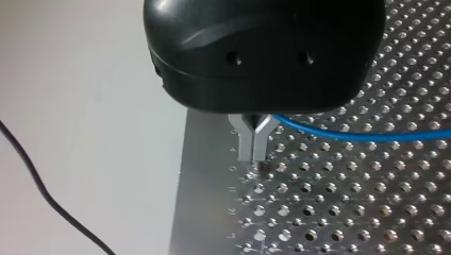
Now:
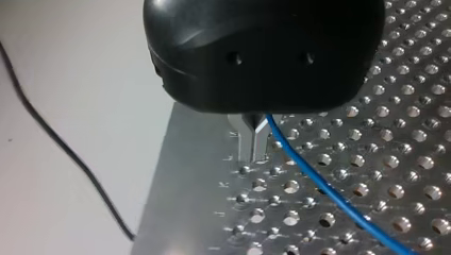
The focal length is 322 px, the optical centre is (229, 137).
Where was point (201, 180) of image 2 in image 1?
out of view
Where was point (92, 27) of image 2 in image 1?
[90, 95]
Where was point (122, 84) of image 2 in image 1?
[129, 160]
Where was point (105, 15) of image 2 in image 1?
[102, 82]
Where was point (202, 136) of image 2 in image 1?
[208, 215]
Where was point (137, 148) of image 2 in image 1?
[151, 227]
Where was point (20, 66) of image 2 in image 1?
[26, 140]
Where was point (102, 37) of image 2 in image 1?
[103, 108]
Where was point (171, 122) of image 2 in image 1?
[179, 201]
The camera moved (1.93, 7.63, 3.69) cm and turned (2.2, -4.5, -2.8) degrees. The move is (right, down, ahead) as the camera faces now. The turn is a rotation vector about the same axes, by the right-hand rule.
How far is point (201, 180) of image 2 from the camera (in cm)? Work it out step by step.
Same point in image 1: out of view, so can't triangulate
Depth ≈ 21.2 cm
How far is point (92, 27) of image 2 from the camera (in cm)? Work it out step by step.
Same point in image 1: (90, 95)
Lens distortion: small
Without the rotation = (90, 95) rotated by (-2.2, 4.5, 2.8) degrees = (121, 103)
Disparity in y = 103 - 27 = 76 px
Pixels from centre = 103 - 137 = -34 px
Depth = (focal length · move down - pixels from centre · move ahead) / disparity = (322 · 7.63 - (-34) · 3.69) / 76 = (2456.86 - (-125.46)) / 76 = 2582.32 / 76 = 34.0 cm
